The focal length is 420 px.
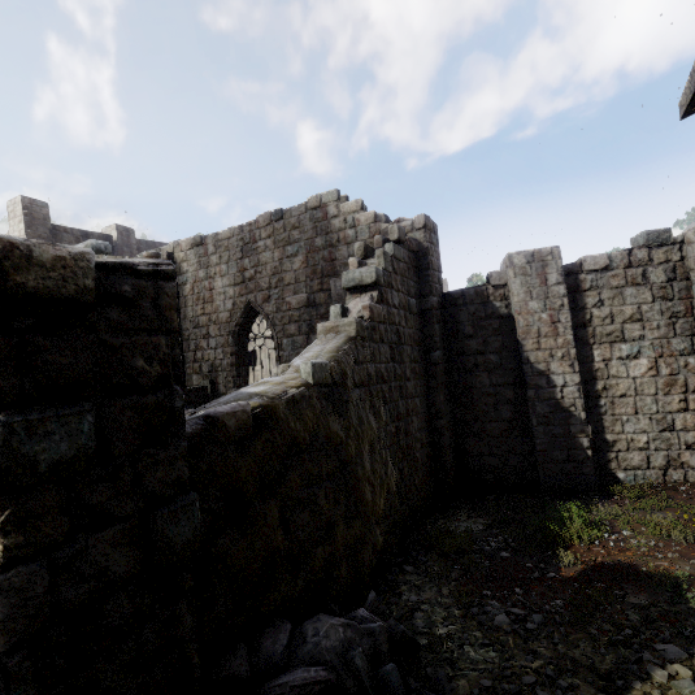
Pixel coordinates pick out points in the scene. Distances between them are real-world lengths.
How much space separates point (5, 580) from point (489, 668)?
4795 millimetres

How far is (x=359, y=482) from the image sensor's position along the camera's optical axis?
22.1ft

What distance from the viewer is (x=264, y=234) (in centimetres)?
1378

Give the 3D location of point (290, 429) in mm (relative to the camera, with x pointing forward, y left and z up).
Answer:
(5296, 731, -1048)

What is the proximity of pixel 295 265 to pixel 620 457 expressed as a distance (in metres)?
10.6

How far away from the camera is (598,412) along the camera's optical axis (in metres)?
11.1

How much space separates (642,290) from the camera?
10.9 metres

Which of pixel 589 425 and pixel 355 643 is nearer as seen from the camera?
pixel 355 643

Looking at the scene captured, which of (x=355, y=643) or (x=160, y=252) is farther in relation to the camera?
(x=160, y=252)

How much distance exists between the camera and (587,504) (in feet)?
31.4

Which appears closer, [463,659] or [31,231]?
[463,659]

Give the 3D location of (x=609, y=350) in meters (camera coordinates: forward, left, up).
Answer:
(11.03, -6.90, -0.07)

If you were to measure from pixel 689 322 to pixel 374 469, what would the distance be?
362 inches

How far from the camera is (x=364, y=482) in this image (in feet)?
22.7

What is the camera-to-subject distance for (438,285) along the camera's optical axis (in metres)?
11.7

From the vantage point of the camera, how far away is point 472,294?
11.9 metres

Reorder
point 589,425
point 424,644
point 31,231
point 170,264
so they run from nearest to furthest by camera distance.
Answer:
point 170,264 < point 424,644 < point 589,425 < point 31,231

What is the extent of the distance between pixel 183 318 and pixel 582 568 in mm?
14101

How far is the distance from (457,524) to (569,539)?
2.21 metres

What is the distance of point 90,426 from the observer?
8.75 ft

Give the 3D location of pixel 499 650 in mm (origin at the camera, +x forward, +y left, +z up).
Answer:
(4919, -1821, -3622)

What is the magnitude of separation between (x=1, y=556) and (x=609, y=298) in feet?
41.6

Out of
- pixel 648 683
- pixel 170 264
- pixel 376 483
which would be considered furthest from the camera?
pixel 376 483
